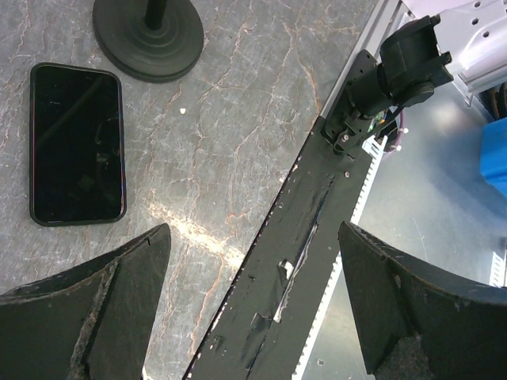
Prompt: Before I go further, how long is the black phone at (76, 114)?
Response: about 150 mm

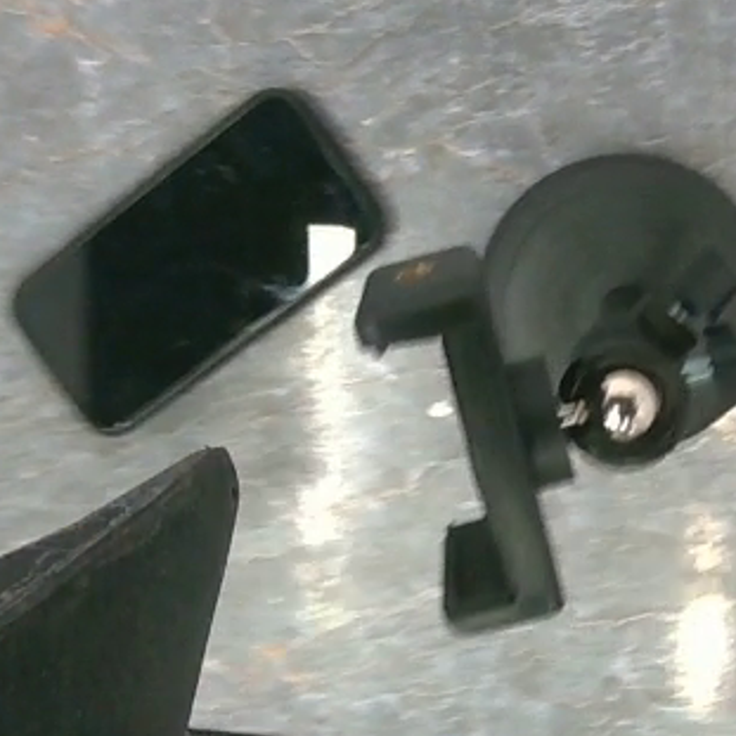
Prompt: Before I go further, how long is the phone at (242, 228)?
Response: about 150 mm

